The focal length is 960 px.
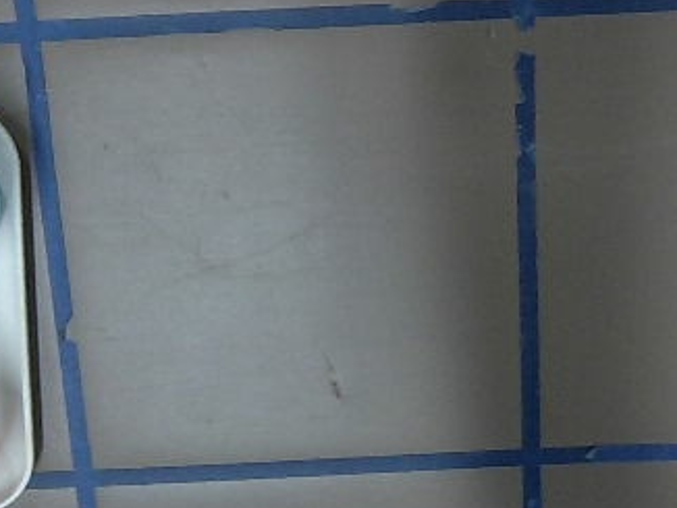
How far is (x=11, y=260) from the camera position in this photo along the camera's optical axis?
0.49 meters

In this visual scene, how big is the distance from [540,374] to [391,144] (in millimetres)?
146

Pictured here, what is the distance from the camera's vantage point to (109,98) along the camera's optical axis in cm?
47.0

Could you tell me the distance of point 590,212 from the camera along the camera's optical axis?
1.595 ft

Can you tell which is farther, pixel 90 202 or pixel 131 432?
pixel 131 432

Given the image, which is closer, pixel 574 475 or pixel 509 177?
pixel 509 177

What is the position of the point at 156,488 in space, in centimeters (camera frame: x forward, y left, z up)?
(52.7, 9.8, -12.6)

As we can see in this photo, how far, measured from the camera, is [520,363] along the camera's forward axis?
0.51 metres

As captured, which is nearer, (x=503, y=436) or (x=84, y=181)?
(x=84, y=181)

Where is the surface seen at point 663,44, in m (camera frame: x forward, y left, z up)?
(0.464, -0.158, 0.102)

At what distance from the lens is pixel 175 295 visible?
0.50 metres

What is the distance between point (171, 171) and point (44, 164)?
63 millimetres

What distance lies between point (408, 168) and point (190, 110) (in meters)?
0.11

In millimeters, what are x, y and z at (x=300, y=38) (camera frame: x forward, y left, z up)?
(463, 19, 105)

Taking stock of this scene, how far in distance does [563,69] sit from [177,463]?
0.29 meters

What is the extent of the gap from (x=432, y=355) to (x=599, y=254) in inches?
3.95

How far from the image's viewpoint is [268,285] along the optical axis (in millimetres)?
496

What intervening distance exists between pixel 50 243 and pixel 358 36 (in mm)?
187

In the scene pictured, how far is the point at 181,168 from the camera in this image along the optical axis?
1.574 feet

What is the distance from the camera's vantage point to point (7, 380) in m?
0.51

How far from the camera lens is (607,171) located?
48.0cm
